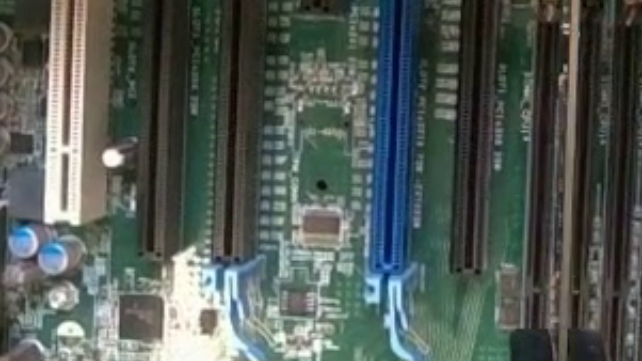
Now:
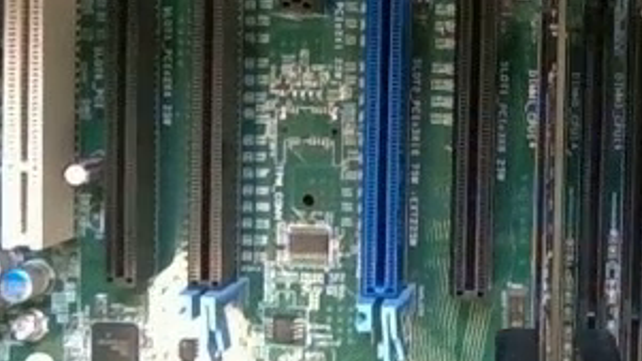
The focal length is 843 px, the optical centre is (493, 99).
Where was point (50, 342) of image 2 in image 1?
[80, 312]
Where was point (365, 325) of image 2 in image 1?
[374, 297]
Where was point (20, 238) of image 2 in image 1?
[61, 214]
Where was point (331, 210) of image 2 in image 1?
[342, 194]
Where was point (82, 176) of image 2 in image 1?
[117, 159]
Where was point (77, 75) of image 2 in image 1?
[112, 68]
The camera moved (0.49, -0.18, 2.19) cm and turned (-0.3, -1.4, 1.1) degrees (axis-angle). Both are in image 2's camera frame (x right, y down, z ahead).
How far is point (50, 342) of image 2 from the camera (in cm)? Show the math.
Match in image 1: (80, 312)
Lens distortion: small
Corrected for the turn = (80, 312) rotated by (0.3, 1.4, -1.1) degrees = (110, 312)
Disparity in x = 110 - 50 = 60 px
Pixels from centre = 110 - 493 = -383 px
Depth = (focal length * move right - pixels from centre * move ahead) / disparity = (843 * 0.49 - (-383) * 2.19) / 60 = (413.07 - (-838.77)) / 60 = 1251.84 / 60 = 20.9 cm
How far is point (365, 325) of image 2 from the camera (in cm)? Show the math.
Match in image 1: (374, 297)
Lens distortion: small
Corrected for the turn = (374, 297) rotated by (0.3, 1.4, -1.1) degrees = (399, 294)
Disparity in x = 399 - 365 = 34 px
Pixels from centre = 399 - 493 = -94 px
Depth = (focal length * move right - pixels from centre * move ahead) / disparity = (843 * 0.49 - (-94) * 2.19) / 34 = (413.07 - (-205.86)) / 34 = 618.93 / 34 = 18.2 cm
